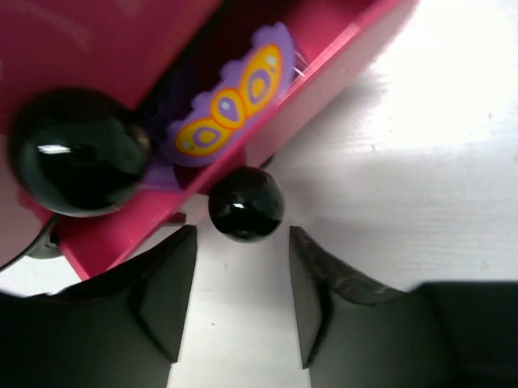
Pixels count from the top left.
The lateral offset of the small black knob from the gripper fingertips is 0.3 centimeters right.
